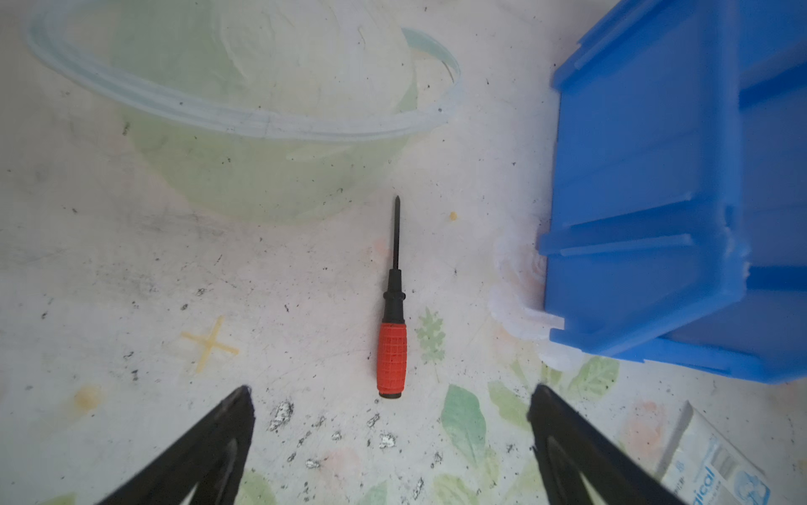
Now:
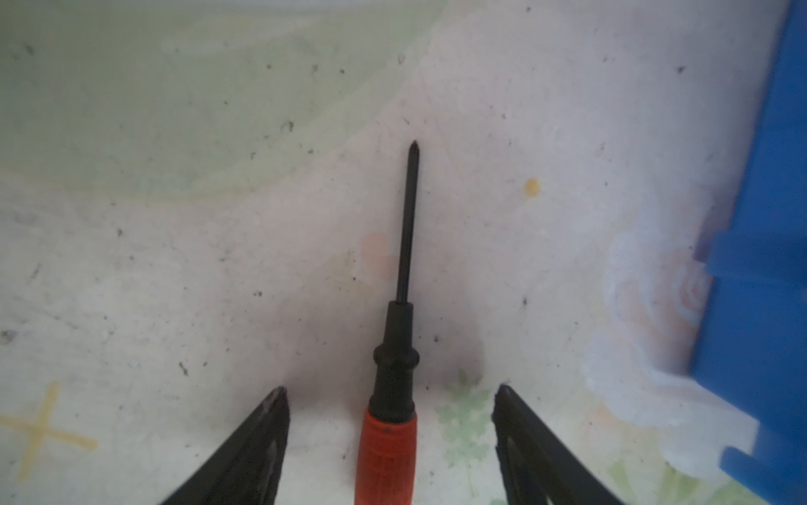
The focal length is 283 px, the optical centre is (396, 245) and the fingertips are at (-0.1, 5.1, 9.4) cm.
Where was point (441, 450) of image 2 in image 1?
[419, 354]
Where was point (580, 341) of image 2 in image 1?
[485, 292]
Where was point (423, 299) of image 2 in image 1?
[405, 270]
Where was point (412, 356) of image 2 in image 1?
[402, 294]
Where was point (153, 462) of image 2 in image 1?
[267, 362]
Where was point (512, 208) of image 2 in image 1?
[445, 226]
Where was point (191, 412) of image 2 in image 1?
[289, 332]
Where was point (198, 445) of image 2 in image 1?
[291, 351]
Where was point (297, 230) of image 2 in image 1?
[344, 237]
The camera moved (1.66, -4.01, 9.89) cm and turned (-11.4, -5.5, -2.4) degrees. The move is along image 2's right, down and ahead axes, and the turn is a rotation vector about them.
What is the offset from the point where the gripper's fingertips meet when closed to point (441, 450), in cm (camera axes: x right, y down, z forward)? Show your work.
Match in image 1: (419, 354)
Lens distortion: small
With the camera's turn undone = (419, 354) rotated by (11.4, 5.5, 2.4) degrees = (441, 295)
Parallax in y = 295 - 450 = -155 px
Pixels from centre = 295 - 245 = 50 px
Depth = (focal length × move down - pixels from centre × move ahead) / parallax = (283 × (-4.01) - 50 × 9.89) / (-155) = (-1134.83 - 494.5) / (-155) = -1629.33 / (-155) = 10.5 cm
Right of the camera ≈ 1.7 cm
Down from the camera ≈ 7.1 cm
Offset = (right, down, depth) - fingertips = (1.7, 7.1, 10.5) - (-0.1, 5.1, 9.4) = (1.8, 2.0, 1.1) cm
Would closing now pinch that exact spot? no
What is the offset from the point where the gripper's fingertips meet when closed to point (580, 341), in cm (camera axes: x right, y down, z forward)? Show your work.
Match in image 1: (485, 292)
Lens distortion: small
With the camera's turn undone = (485, 292) rotated by (11.4, 5.5, 2.4) degrees = (513, 240)
Parallax in y = 240 - 341 = -101 px
Pixels from centre = 240 - 245 = -5 px
Depth = (focal length × move down - pixels from centre × move ahead) / parallax = (283 × (-4.01) - (-5) × 9.89) / (-101) = (-1134.83 - (-49.45)) / (-101) = -1085.38 / (-101) = 10.7 cm
Right of the camera ≈ 7.0 cm
Down from the camera ≈ 3.4 cm
Offset = (right, down, depth) - fingertips = (7.0, 3.4, 10.7) - (-0.1, 5.1, 9.4) = (7.1, -1.7, 1.3) cm
Would closing now pinch that exact spot? no
